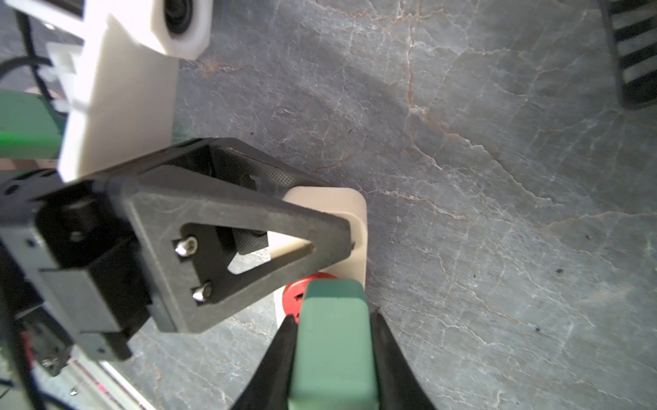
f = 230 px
Please report the distance between the lens and the spot at pixel (362, 366). I need it in cm. Digits only. Answer: 7.6
Which of the spot at pixel (514, 298) and the spot at pixel (94, 315) is at the greater distance from the camera? Answer: spot at pixel (514, 298)
depth from camera for the spot at pixel (332, 241)
I need it in cm. Digits only. Answer: 9.5
